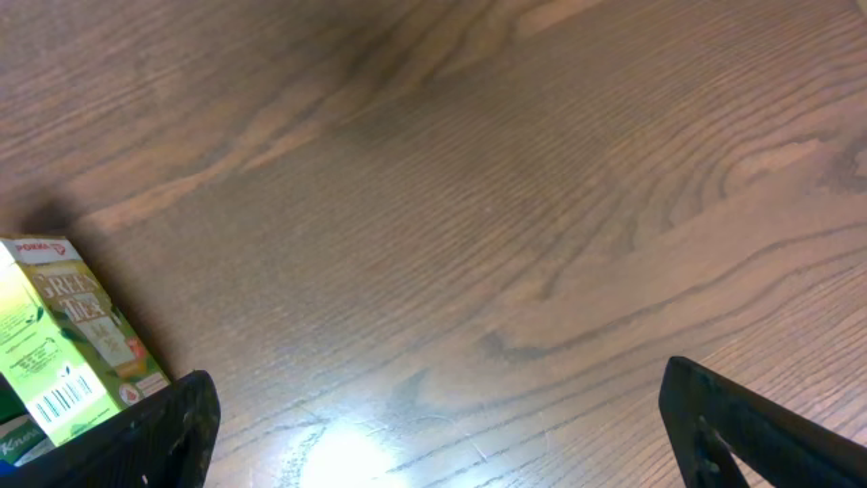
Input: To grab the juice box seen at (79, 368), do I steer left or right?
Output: Confirmed: left.
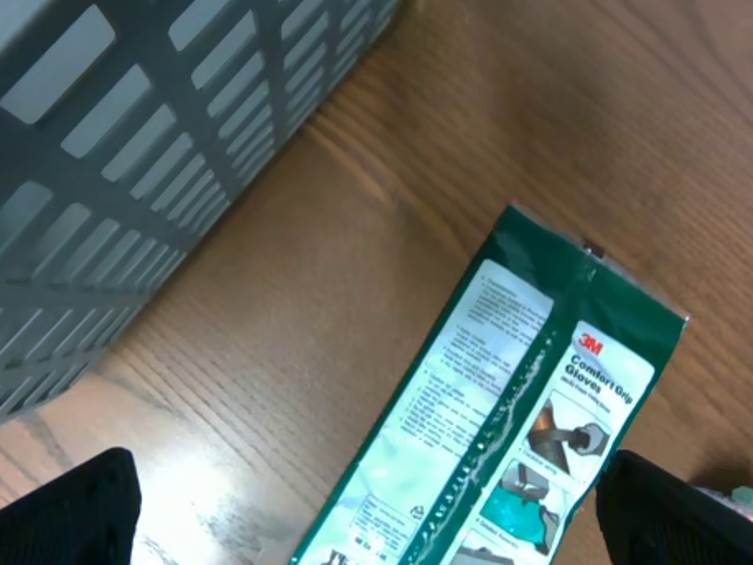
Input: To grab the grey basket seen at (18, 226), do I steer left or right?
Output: Confirmed: left.
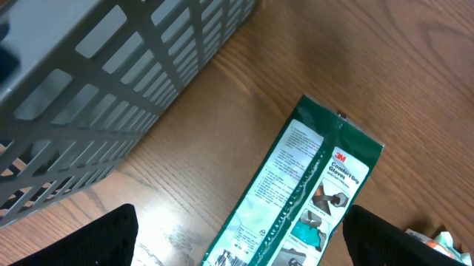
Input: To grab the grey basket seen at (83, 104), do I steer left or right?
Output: Confirmed: left.
